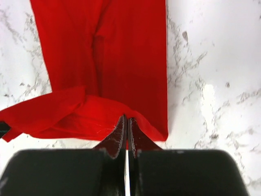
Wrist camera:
Give the depth of the red cloth at (90, 110) relative to the camera. In cm, please.
Answer:
Roughly 20 cm from the viewpoint.
Give the depth of point (209, 156) relative to the camera. In cm, please.
Answer:
Roughly 3 cm from the viewpoint.
Give the depth of point (57, 133) relative to the camera. In cm, please.
Answer:
Roughly 21 cm from the viewpoint.
Give the depth of point (106, 49) relative to the camera. In cm, please.
Answer:
Roughly 27 cm from the viewpoint.
